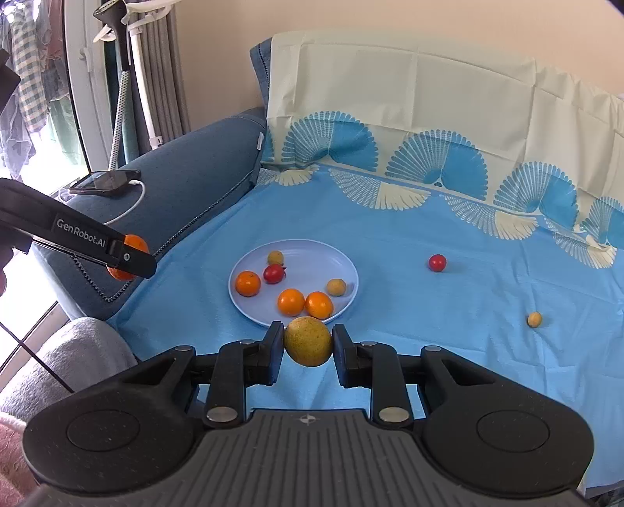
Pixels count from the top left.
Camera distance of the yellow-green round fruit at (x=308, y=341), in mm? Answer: Roughly 122 millimeters from the viewpoint.
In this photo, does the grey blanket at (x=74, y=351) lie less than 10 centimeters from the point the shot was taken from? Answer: Nope.
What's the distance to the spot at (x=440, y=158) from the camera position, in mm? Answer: Roughly 646 millimeters from the viewpoint.
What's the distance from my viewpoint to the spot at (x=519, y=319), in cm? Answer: Roughly 37.6 centimeters.
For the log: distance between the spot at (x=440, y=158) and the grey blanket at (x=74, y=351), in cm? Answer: I'd say 82.2 centimeters.
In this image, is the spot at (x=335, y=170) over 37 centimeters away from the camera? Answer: Yep.
